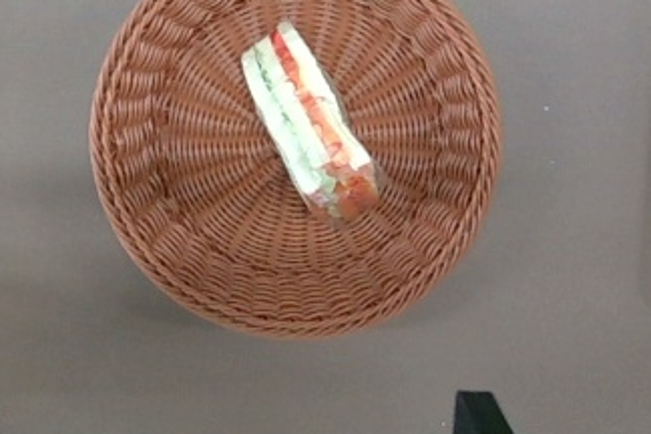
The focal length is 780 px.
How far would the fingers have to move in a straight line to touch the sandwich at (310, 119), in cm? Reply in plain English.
The straight-line distance between the gripper tips and the sandwich at (310, 119) is 35.8 cm.
